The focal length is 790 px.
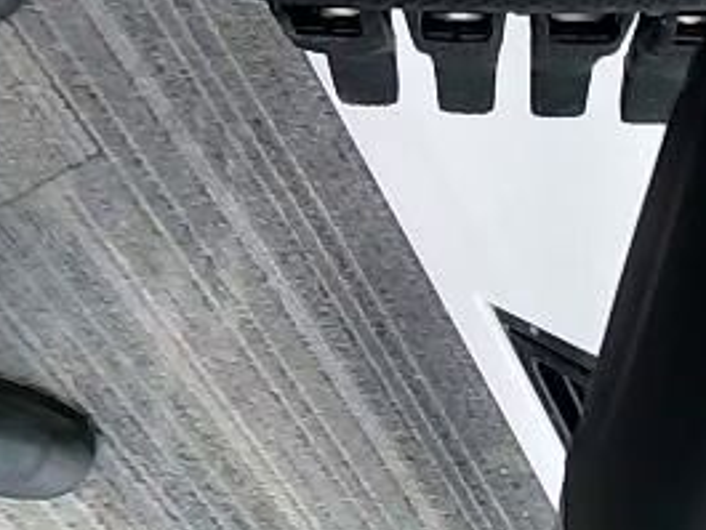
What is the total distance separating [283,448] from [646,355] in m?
0.658

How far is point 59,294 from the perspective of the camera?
2.017ft

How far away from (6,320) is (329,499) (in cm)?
28.4

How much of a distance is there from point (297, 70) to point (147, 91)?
105 millimetres

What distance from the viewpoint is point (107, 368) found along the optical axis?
63.4cm

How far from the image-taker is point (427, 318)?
2.294 feet

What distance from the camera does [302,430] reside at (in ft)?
2.252

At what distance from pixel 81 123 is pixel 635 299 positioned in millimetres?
589

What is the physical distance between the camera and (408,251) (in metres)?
0.680

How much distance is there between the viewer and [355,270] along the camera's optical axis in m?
0.670

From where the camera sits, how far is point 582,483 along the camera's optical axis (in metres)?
0.057

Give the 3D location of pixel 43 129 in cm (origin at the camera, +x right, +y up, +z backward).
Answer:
(-20.0, 9.2, -59.0)

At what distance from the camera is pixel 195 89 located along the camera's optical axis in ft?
1.996

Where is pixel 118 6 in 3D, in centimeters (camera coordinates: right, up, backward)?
(-15.4, 17.6, -58.6)

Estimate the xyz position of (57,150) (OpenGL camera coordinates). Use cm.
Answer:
(-19.4, 7.8, -59.6)

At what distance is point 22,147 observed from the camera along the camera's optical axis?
23.22 inches

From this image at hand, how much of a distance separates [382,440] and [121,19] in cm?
38.9
